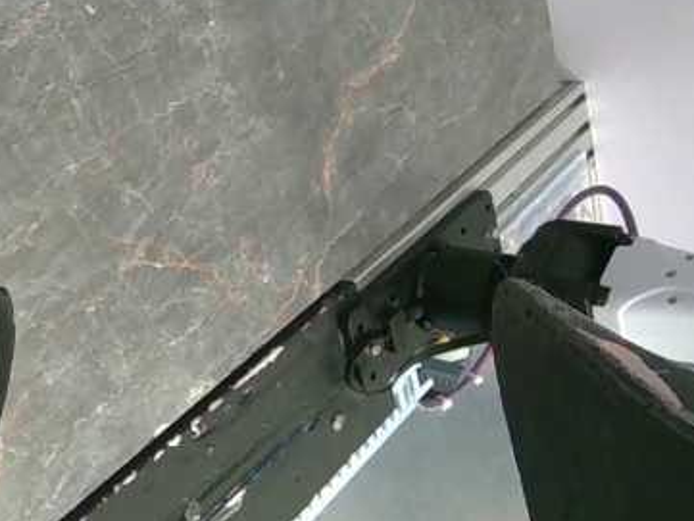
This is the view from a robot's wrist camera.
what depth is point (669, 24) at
73.8 cm.
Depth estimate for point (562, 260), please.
54.8 cm.
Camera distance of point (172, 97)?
43.4 cm.
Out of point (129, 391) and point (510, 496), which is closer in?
Point (129, 391).
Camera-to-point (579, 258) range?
54.6 cm.
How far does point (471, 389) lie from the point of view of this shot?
71.2 cm.
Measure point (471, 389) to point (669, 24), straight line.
36.0 cm.
